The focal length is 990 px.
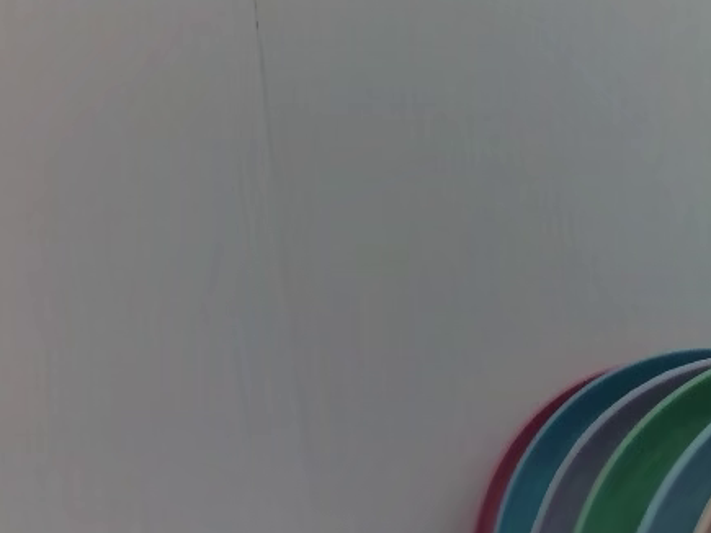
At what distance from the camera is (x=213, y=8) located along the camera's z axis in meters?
0.403

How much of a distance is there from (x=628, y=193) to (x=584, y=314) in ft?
0.178

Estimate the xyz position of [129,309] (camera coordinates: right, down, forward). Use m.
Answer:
(-0.088, 0.017, 0.388)

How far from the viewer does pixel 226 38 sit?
15.85 inches

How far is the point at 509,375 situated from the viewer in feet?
1.331

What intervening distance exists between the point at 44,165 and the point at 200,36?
8.1cm

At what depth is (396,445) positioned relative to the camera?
1.303ft

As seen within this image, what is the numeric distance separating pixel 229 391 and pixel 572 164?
0.555 ft

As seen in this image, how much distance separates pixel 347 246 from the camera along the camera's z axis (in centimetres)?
40.1

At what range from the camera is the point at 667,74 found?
427mm

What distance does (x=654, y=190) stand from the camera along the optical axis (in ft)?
1.382

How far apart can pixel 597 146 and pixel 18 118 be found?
0.236 m

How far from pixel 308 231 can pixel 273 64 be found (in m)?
0.070

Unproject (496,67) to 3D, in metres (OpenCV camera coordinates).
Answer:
(0.059, -0.083, 0.417)

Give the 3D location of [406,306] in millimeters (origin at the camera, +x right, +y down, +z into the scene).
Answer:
(20, 16, 402)

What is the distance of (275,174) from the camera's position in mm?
400

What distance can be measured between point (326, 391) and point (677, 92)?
19.5cm

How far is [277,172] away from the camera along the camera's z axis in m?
0.400
